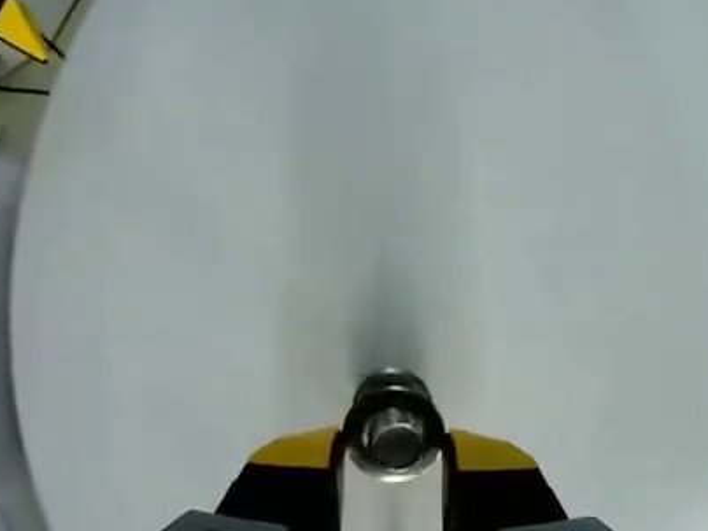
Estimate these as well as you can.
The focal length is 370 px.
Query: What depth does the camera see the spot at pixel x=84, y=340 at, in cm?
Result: 18.9
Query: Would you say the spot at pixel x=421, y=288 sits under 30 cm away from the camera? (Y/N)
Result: Y
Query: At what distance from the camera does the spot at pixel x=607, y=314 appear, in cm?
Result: 16.6
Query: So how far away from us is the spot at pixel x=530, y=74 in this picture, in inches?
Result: 7.6
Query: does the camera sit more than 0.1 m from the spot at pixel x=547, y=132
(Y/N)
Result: Y
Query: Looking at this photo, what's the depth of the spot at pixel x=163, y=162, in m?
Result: 0.202
